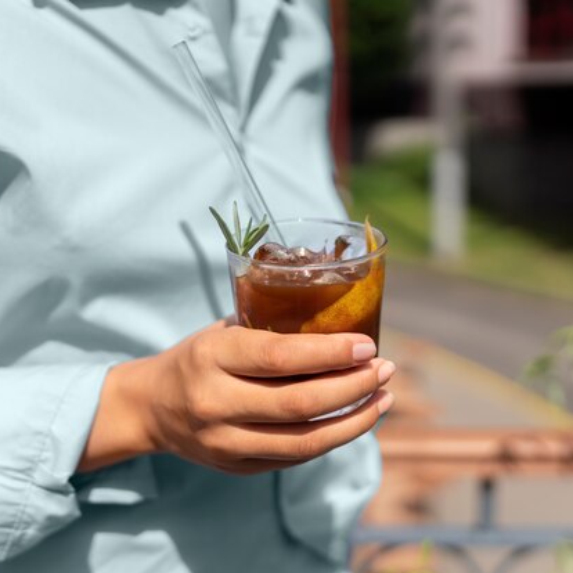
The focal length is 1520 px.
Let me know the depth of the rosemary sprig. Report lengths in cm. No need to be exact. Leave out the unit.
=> 80
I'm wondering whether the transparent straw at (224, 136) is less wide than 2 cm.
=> yes
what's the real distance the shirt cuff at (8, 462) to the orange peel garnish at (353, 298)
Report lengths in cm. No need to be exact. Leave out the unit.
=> 20
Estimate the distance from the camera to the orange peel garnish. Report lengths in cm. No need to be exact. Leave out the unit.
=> 79
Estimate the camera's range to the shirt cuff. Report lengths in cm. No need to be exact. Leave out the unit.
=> 80
